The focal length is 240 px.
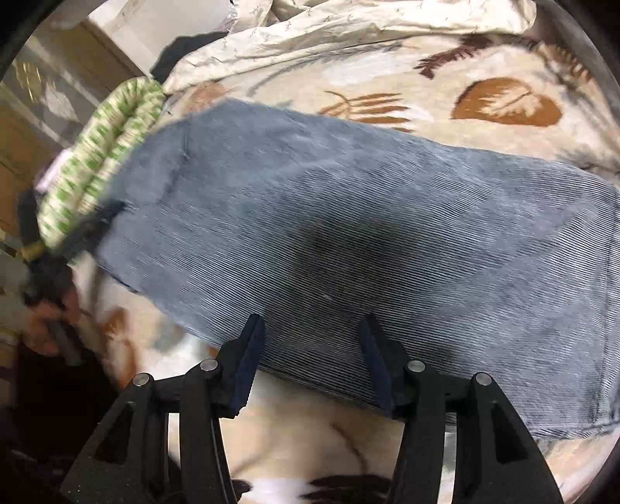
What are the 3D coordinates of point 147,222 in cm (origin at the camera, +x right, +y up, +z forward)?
(-14.8, 3.3, 18.2)

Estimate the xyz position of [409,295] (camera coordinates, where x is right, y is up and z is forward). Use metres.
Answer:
(0.052, -0.019, 0.116)

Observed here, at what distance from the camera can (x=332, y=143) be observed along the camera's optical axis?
0.15m

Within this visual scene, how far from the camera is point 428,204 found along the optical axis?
12.8 cm

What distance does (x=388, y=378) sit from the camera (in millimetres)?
72

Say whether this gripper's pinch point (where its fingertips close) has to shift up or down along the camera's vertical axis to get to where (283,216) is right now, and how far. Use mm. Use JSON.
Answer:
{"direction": "up", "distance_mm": 63}

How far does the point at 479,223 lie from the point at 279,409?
0.533 ft

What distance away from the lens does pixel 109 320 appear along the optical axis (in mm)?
204

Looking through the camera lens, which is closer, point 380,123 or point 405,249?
point 405,249

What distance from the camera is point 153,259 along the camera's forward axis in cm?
16.6

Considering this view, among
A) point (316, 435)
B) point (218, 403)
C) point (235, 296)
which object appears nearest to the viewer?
point (218, 403)

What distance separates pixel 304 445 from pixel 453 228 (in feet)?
0.50

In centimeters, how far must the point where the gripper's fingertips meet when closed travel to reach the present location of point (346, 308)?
2.3

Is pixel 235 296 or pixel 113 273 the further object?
pixel 113 273

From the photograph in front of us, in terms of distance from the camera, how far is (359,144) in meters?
0.15

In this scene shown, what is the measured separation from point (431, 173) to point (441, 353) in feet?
0.37

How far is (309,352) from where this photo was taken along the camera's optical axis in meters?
0.12

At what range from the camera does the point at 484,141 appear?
0.14 meters

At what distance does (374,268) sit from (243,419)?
0.405 feet

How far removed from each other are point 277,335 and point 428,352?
0.08 metres

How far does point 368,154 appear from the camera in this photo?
0.481 ft

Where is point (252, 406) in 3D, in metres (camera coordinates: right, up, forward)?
(-0.035, -0.091, 0.123)

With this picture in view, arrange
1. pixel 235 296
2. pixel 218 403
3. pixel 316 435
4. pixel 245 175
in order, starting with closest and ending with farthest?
pixel 218 403, pixel 316 435, pixel 235 296, pixel 245 175

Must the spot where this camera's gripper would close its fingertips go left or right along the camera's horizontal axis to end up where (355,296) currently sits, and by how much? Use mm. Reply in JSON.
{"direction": "right", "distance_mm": 24}

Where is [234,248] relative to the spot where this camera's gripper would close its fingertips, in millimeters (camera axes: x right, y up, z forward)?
(-49, 43, 21)

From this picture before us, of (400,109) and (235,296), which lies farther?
(400,109)

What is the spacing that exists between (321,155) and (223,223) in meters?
0.08
